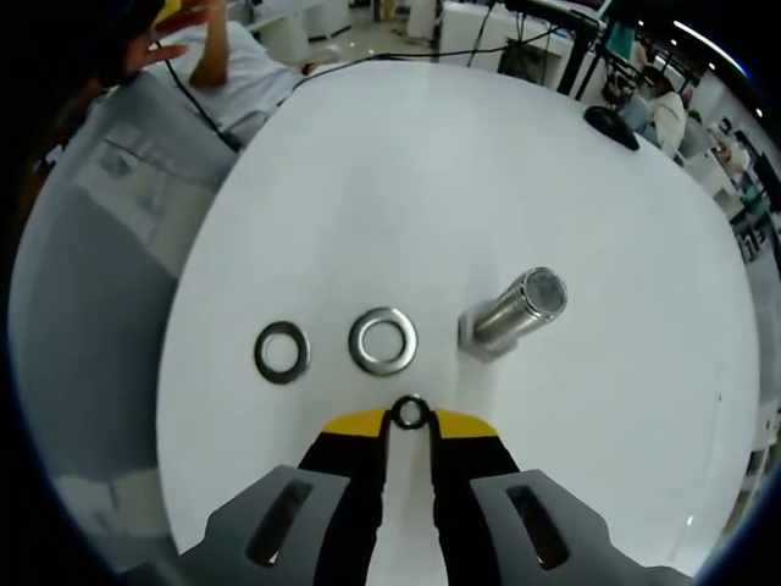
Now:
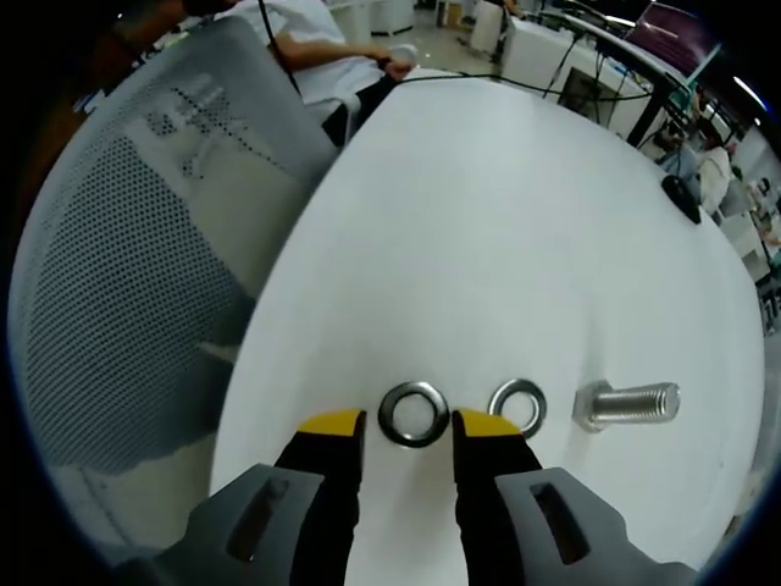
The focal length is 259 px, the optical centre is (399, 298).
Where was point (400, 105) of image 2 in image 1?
[303, 101]
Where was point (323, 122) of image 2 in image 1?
hidden
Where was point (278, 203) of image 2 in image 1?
[195, 211]
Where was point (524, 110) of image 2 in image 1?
[424, 78]
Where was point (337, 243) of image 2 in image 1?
[230, 232]
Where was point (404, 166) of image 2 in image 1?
[289, 154]
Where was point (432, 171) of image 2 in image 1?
[313, 152]
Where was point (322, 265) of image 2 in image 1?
[219, 252]
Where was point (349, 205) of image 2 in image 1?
[242, 199]
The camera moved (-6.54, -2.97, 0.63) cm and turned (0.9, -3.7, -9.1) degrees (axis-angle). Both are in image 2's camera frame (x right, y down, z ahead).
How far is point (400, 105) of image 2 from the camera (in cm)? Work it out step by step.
Match in image 1: (303, 101)
Lens distortion: too large to triangulate
Estimated depth: about 22.3 cm
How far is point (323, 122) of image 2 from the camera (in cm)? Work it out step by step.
Match in image 1: hidden, so can't triangulate
Estimated depth: about 58.0 cm
